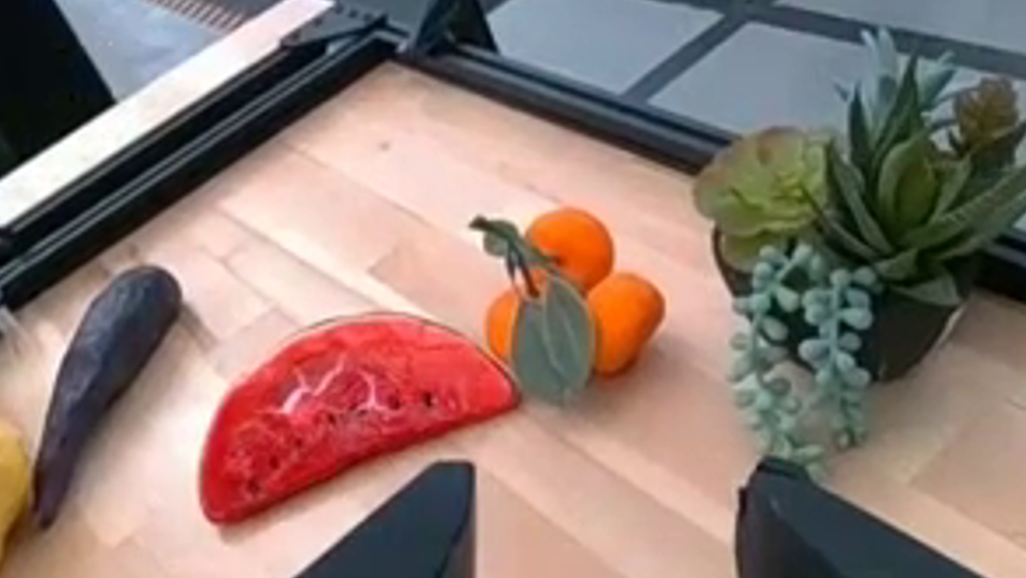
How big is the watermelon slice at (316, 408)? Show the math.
True span ≈ 13.6 cm
Opposite edges: (202, 456), (474, 343)
Span in pixels = √((474 − 202)² + (456 − 343)²) = 295 px
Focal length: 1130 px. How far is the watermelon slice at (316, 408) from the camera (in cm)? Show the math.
Depth = focal length × true span ÷ span in pixels = 1130 × 13.6 ÷ 295 = 52.1 cm
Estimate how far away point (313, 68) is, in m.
0.812
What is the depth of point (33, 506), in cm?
56.8
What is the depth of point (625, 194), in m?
0.613
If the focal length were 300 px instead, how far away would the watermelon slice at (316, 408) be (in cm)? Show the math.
Depth = focal length × true span ÷ span in pixels = 300 × 13.6 ÷ 295 = 13.8 cm
